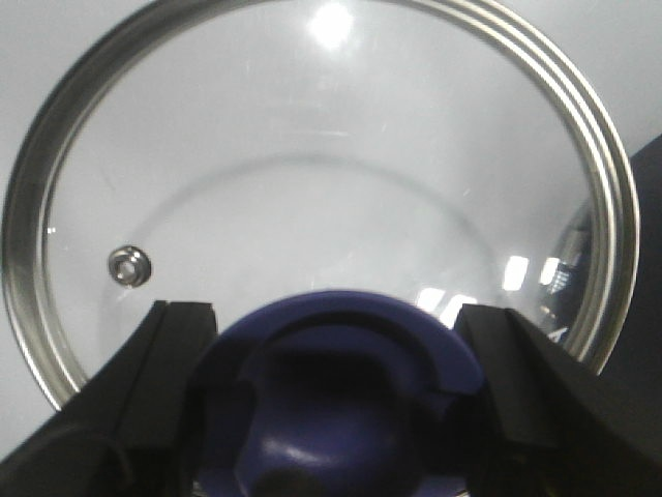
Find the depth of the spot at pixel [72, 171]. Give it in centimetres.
In this image, the depth of the spot at pixel [72, 171] is roughly 19.3 cm.
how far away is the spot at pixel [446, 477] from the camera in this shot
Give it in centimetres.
From the lens, the spot at pixel [446, 477] is about 9.3 cm away.
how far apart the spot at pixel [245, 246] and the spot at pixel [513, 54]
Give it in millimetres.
The distance from the spot at pixel [245, 246] to the spot at pixel [513, 54] is 122 mm.
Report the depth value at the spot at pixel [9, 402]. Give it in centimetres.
Seen from the camera, the spot at pixel [9, 402] lies at a depth of 21.2 cm.
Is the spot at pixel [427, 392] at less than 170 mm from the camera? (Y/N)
Y.
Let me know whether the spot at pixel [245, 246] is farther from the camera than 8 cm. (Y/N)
Y.
